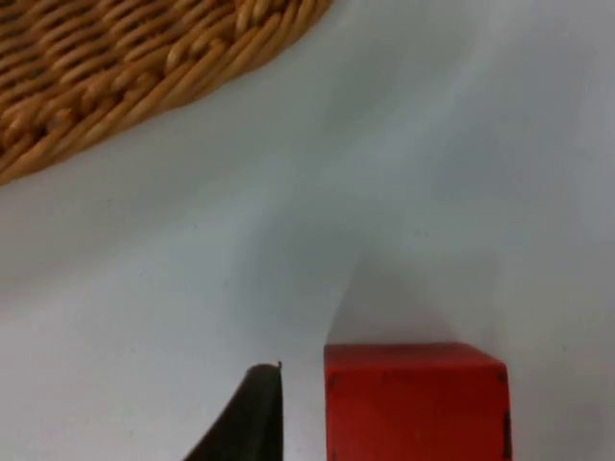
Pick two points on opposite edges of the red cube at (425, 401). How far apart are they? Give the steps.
Real span ≈ 4.8 cm
Endpoints: (327, 401), (508, 401)
Apparent span = 508 - 327 = 181 px
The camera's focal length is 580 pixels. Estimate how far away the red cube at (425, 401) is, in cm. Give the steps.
Distance from the camera = focal length × real span / apparent span = 580 × 4.8 / 181 = 15.4 cm
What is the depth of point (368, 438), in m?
0.16
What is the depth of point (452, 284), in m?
0.21
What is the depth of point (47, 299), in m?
0.21
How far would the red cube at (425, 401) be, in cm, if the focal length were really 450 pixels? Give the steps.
Distance from the camera = focal length × real span / apparent span = 450 × 4.8 / 181 = 11.9 cm
